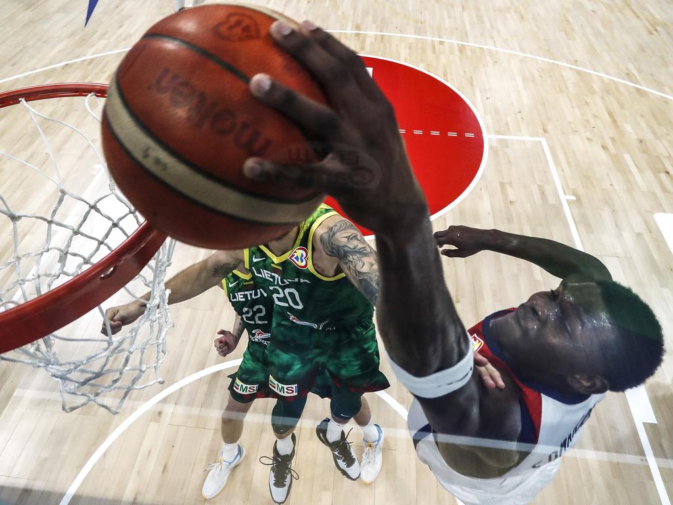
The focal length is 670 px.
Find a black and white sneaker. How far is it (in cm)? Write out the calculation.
Location: (340, 452)
Edge pixels: (320, 421), (357, 479)
Apparent size = √((357 − 320)² + (479 − 421)²) = 69 px
Physical size ≈ 22.1 cm
Depth = focal length × physical size ÷ apparent size = 670 × 22.1 ÷ 69 = 214.6 cm
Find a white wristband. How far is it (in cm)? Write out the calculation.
Location: (438, 377)
Edge pixels: (403, 384), (471, 371)
Apparent size = √((471 − 403)² + (384 − 371)²) = 69 px
Physical size ≈ 12.4 cm
Depth = focal length × physical size ÷ apparent size = 670 × 12.4 ÷ 69 = 120.4 cm
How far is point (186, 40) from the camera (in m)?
1.027
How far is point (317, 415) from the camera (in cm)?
225.3
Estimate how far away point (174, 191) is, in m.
1.023
